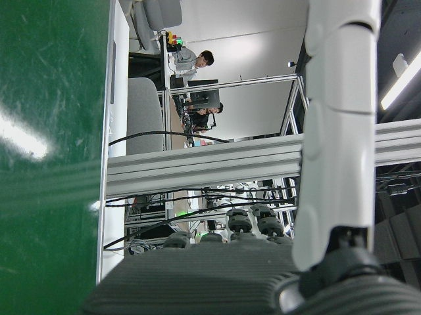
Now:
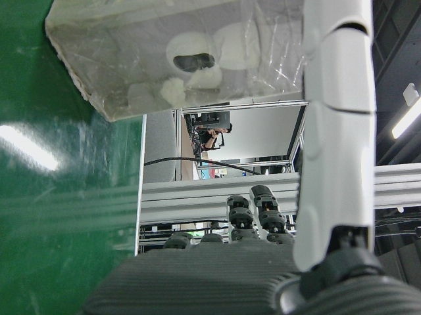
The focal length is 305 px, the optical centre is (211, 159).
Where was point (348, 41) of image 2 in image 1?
moved
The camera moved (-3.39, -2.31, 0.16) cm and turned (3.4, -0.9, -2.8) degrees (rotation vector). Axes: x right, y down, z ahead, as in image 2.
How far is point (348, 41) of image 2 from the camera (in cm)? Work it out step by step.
Same point in image 1: it moved, so can't triangulate
Depth: about 7.4 cm
